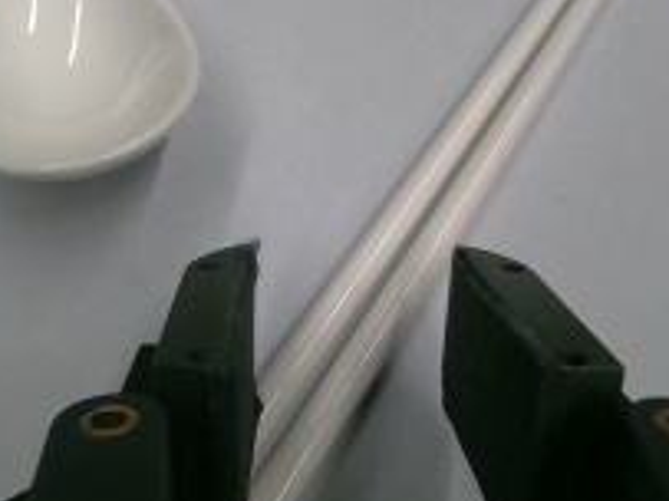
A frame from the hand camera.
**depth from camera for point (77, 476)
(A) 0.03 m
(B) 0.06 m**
(B) 0.06 m

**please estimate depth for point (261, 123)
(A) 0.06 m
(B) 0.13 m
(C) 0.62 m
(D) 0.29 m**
(B) 0.13 m

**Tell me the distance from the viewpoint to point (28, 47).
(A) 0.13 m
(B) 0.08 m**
(A) 0.13 m

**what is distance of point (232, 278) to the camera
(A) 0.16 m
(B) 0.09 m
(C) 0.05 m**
(B) 0.09 m

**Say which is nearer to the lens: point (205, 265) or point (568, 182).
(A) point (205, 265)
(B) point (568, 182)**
(A) point (205, 265)

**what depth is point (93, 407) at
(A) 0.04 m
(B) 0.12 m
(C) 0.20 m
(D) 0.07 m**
(D) 0.07 m

